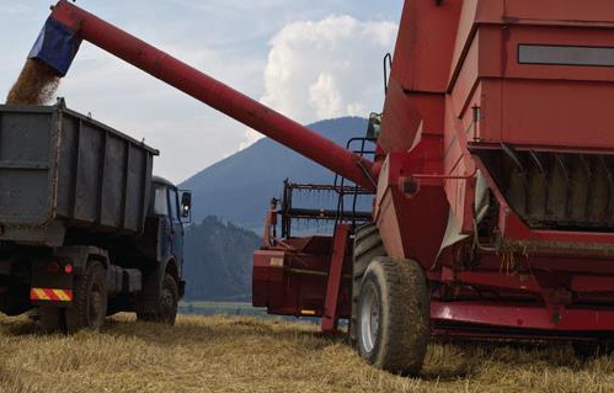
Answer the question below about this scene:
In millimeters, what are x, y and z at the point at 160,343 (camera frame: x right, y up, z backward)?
(-1617, -1615, -10347)

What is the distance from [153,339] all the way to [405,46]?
15.8 feet

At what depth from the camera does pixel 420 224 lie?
7.89 meters

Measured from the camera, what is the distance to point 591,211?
6548 mm

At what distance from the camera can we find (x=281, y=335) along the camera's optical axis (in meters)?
11.9

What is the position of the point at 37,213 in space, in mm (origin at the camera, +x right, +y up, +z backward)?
(-2972, -188, -10298)

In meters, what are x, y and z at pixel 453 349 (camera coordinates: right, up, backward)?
(1.52, -1.58, -9.64)

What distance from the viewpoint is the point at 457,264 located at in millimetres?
7563

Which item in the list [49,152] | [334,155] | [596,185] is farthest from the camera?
[334,155]

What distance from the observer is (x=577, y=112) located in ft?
21.4

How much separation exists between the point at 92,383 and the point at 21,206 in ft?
15.2

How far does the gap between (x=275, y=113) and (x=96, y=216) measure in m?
2.93

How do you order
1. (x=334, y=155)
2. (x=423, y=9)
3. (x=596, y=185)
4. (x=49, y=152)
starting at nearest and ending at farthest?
(x=596, y=185) → (x=423, y=9) → (x=49, y=152) → (x=334, y=155)

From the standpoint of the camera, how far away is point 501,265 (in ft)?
23.3

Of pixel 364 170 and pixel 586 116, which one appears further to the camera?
pixel 364 170

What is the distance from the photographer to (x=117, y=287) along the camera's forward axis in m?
12.3

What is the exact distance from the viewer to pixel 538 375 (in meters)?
7.10

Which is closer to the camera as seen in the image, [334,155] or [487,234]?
[487,234]

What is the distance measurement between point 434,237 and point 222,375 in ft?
7.07

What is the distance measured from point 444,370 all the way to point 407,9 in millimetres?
3104

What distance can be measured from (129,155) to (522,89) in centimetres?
734

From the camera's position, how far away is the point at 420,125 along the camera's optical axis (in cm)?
804

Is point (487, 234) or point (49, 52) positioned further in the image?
point (49, 52)
